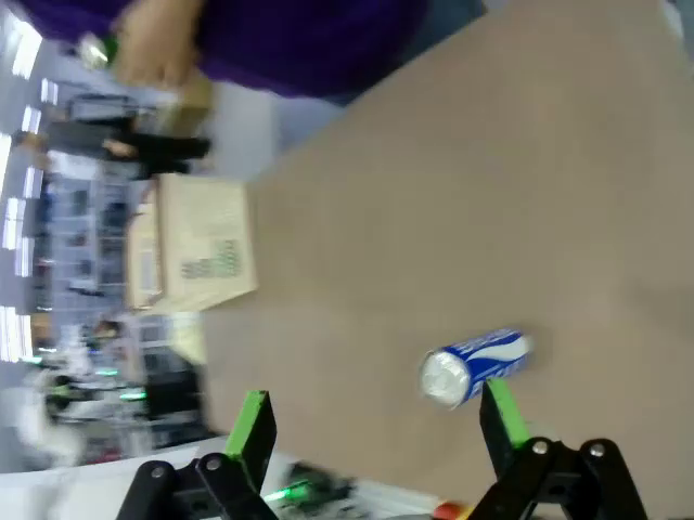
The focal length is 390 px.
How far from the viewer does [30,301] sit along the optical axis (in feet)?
11.180

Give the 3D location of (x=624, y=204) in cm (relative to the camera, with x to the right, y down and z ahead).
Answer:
(26.0, -5.9, 30.0)

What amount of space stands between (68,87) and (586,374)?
5.284 m

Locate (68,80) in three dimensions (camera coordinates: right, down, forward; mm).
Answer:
(-3312, -2230, 3443)

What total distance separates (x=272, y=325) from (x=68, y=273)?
14.000 feet

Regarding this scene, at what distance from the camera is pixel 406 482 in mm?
503

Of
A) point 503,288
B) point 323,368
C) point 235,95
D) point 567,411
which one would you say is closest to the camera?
point 567,411

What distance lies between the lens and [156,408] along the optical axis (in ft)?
7.535

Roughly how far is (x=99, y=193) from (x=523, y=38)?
481.2 centimetres

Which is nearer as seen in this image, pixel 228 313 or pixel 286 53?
pixel 286 53

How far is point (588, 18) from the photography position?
0.295 metres

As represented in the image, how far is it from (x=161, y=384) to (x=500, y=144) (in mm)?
2610

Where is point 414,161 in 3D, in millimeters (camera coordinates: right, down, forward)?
(89, -137, 493)

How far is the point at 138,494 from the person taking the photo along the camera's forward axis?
0.074m

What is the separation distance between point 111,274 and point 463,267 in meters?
4.617

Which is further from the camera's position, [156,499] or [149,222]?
[149,222]

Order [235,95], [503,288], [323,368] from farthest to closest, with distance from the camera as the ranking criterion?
[235,95], [323,368], [503,288]

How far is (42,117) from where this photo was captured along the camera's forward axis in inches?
131.09

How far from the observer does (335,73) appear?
0.569 m

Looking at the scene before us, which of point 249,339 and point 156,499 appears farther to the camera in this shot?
point 249,339

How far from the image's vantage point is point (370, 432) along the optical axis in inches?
21.96

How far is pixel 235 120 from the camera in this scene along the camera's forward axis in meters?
2.955

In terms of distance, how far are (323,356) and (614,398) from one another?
0.453 m
